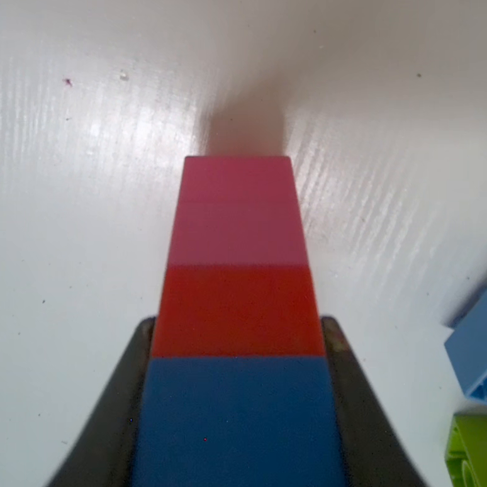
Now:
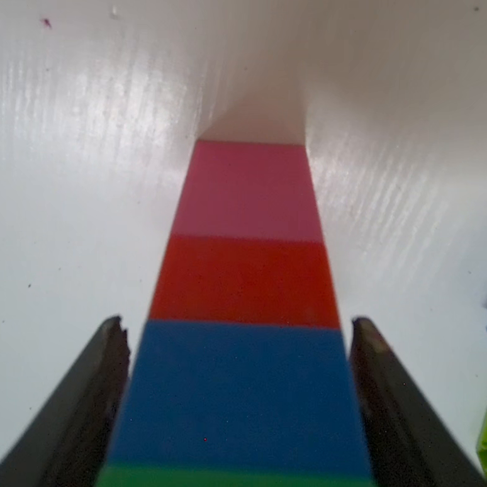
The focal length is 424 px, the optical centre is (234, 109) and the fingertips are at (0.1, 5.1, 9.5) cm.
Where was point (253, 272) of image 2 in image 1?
[244, 301]
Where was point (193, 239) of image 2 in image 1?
[189, 268]
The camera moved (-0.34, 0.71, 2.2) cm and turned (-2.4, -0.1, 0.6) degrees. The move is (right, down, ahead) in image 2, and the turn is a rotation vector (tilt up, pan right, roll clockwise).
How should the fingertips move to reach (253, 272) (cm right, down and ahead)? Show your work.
Same point in image 1: (244, 301)
Lens distortion: small
Without the rotation = (244, 301) rotated by (2.4, 0.1, -0.6) degrees = (246, 280)
Disparity in y = 280 - 272 = 8 px, too small to triangulate
Depth: about 7.9 cm
Right of the camera: about 0.4 cm
Down from the camera: about 2.8 cm
From the fingertips = (right, down, depth) - fingertips = (0.4, 2.8, 7.9) - (0.1, 5.1, 9.5) = (0.3, -2.3, -1.6) cm
Between the fingers? no
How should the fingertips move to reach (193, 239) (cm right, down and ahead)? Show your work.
Same point in image 1: (189, 268)
Lens distortion: small
Without the rotation = (189, 268) rotated by (2.4, 0.1, -0.6) degrees = (192, 248)
Disparity in y = 248 - 239 = 9 px, too small to triangulate
Depth: about 8.5 cm
Right of the camera: about -0.8 cm
Down from the camera: about 2.4 cm
From the fingertips = (right, down, depth) - fingertips = (-0.8, 2.4, 8.5) - (0.1, 5.1, 9.5) = (-0.9, -2.7, -1.0) cm
Between the fingers? no
